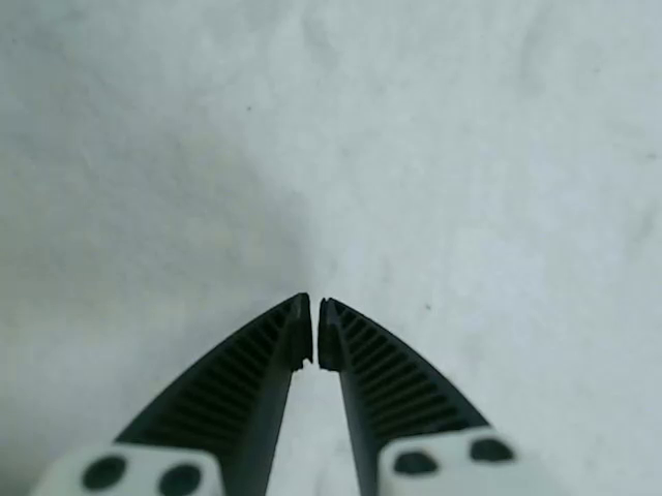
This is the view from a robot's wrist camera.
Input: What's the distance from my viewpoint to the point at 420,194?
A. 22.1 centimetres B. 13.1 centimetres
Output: B
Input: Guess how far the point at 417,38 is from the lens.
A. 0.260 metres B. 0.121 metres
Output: B
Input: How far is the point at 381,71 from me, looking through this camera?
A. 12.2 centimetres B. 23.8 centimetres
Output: A
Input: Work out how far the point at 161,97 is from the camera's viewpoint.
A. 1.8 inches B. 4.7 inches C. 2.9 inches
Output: B
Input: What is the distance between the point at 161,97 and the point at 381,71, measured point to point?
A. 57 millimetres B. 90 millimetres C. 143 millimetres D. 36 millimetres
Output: A
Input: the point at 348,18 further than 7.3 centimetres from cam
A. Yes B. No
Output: A
